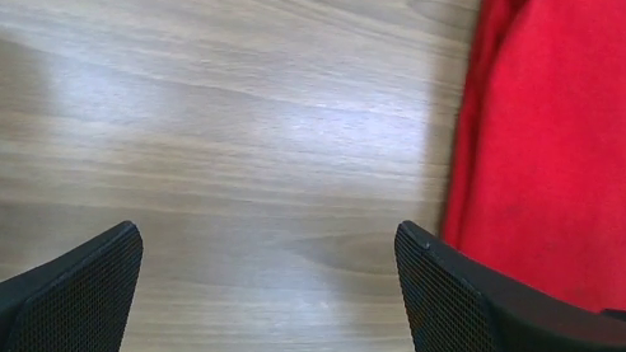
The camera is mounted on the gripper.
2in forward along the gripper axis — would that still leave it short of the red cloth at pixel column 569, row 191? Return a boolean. true
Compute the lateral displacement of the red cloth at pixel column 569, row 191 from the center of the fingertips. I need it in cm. right: 18.1cm
